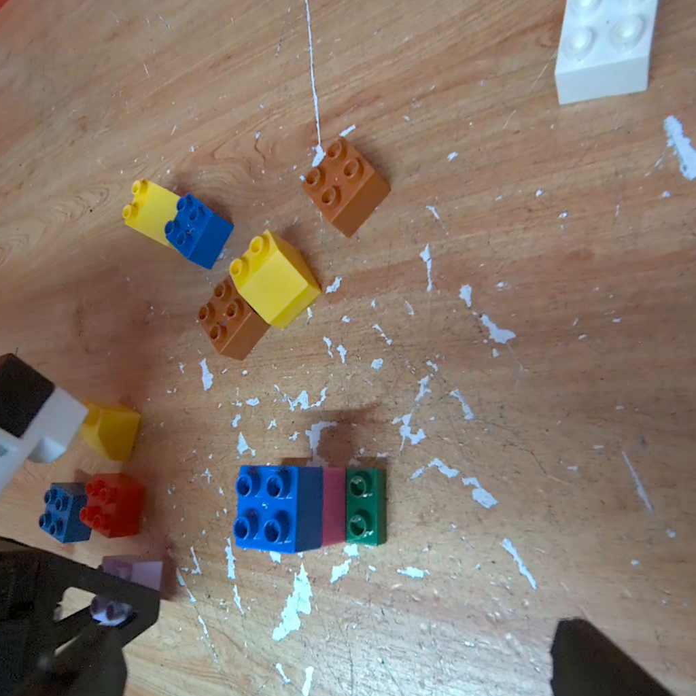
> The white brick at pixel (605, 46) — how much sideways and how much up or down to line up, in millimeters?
101 right, 118 up
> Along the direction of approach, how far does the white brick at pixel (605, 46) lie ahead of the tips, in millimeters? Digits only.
147
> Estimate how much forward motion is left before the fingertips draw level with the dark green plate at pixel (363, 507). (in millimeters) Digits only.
101
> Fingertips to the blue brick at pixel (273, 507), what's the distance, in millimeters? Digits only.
96
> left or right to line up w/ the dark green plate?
right
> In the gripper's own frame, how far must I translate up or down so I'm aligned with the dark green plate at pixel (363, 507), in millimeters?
52 down
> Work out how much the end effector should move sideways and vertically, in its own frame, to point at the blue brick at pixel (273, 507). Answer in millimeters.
27 left, 37 down
